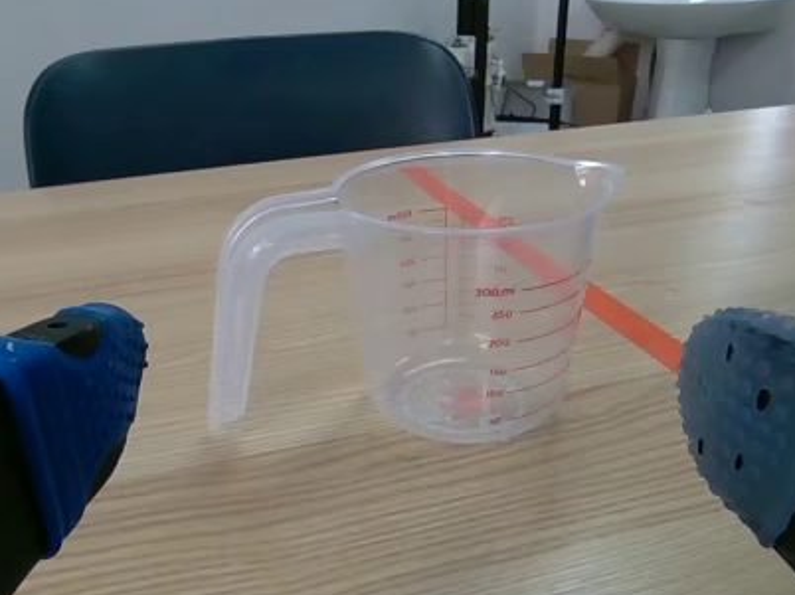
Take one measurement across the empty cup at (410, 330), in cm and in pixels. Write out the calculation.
Physical span ~ 10.7 cm
Edges: (405, 430), (421, 152)
Span in the image = sqrt((421 - 405)**2 + (430 - 152)**2) = 278 px
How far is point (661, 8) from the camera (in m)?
2.108
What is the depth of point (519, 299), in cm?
23.7
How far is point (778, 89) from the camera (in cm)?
231.9
